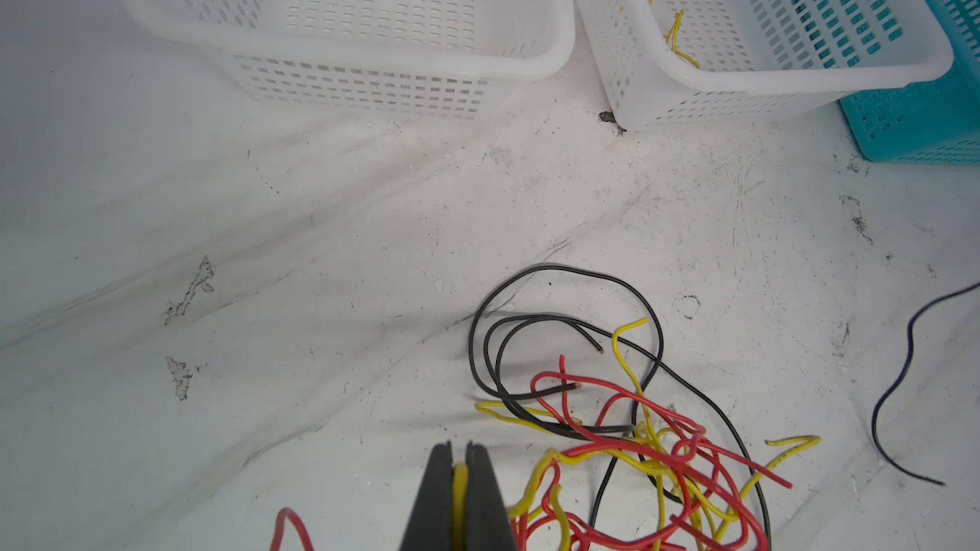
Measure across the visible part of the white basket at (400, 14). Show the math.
True span ~ 25.0 cm
Opposite edges: (134, 17), (573, 17)
Span in pixels = 573 - 134 = 439 px
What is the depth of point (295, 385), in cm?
25.5
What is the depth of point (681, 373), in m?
0.294
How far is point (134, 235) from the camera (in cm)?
27.0
